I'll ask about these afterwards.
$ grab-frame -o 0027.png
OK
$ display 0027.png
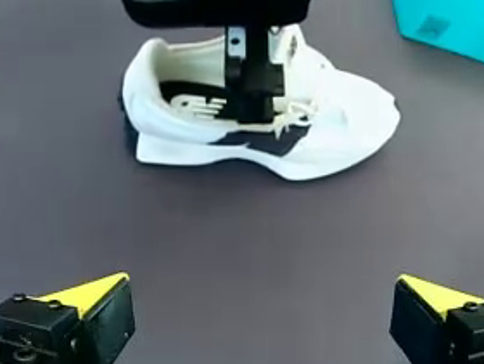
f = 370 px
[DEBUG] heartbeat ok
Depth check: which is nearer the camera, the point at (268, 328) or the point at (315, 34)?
point at (268, 328)
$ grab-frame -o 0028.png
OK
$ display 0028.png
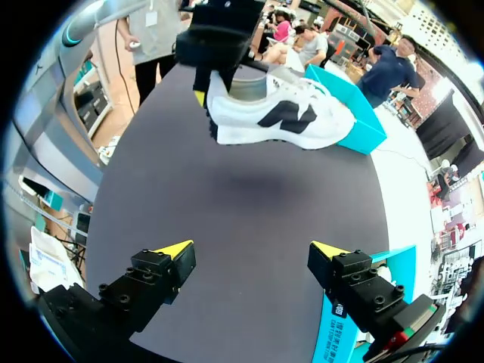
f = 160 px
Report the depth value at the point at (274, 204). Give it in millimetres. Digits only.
384
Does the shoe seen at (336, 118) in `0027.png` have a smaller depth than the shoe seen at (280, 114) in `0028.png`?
no
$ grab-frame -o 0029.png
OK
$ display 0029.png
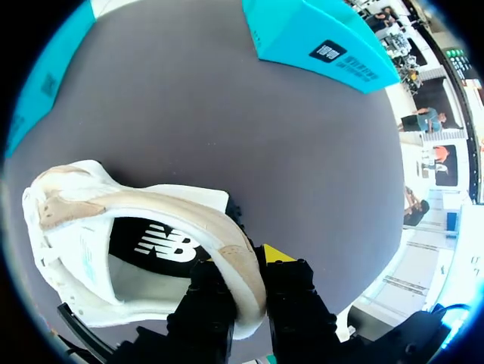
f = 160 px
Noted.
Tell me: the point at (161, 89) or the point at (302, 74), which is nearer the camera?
point at (161, 89)
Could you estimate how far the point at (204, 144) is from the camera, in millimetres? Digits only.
186
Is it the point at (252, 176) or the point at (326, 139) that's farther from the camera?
point at (326, 139)
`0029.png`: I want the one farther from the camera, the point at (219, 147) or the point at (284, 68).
point at (284, 68)
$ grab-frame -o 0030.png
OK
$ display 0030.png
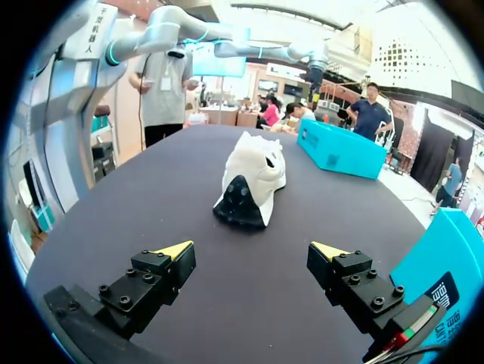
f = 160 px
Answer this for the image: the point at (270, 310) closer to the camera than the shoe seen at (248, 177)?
yes
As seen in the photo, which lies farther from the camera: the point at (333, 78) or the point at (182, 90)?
point at (333, 78)
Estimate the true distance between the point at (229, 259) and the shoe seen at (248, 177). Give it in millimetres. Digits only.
110
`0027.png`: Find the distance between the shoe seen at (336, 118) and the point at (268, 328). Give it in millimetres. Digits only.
212
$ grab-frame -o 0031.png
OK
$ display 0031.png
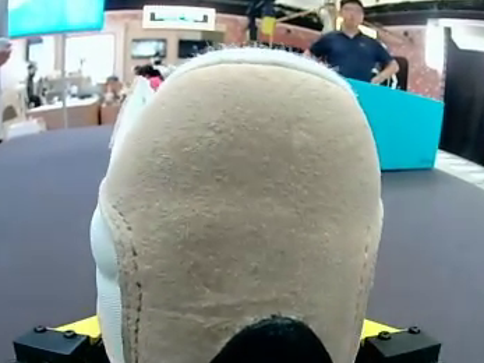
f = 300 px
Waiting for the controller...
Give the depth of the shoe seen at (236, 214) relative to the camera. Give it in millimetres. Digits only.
54
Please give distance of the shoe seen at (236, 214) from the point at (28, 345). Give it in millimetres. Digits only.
69
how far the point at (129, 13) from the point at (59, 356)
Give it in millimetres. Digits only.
6756
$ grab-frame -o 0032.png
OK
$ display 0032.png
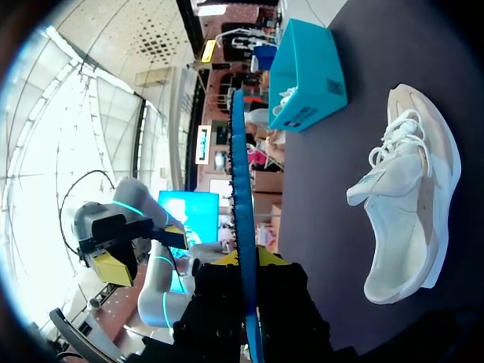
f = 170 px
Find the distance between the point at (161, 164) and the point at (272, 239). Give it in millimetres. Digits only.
5217
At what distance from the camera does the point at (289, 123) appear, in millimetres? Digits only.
564
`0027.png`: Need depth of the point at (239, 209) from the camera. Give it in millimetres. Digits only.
366
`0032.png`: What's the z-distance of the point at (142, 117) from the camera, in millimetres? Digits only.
4977
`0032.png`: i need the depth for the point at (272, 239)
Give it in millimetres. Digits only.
2246
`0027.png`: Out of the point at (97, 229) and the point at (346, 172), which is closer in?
point at (97, 229)
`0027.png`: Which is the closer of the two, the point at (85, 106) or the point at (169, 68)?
point at (169, 68)
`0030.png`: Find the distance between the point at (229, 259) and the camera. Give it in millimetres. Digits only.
190
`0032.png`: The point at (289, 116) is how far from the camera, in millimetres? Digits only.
490
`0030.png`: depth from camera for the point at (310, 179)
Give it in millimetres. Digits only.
432
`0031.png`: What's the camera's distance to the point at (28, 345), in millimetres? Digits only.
55
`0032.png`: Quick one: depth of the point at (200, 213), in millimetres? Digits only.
1528
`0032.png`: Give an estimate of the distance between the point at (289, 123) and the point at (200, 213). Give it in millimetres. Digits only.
1231
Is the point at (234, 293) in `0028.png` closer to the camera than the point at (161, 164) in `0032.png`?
yes
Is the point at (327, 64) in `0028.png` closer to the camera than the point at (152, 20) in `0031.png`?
yes
